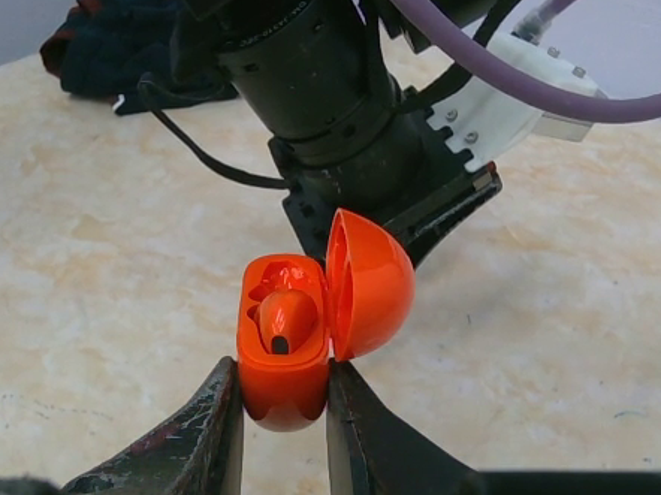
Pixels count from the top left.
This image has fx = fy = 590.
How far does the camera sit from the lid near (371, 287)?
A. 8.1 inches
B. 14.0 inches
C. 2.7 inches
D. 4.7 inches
D. 4.7 inches
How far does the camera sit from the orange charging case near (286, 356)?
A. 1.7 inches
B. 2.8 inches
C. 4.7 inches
C. 4.7 inches
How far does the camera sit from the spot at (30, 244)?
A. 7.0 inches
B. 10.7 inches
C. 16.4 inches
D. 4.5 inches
C. 16.4 inches
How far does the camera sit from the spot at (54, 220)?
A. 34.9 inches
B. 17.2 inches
B. 17.2 inches
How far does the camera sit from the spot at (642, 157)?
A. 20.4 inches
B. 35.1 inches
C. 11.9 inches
A. 20.4 inches
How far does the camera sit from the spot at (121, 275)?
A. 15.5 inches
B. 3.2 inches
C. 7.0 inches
A. 15.5 inches
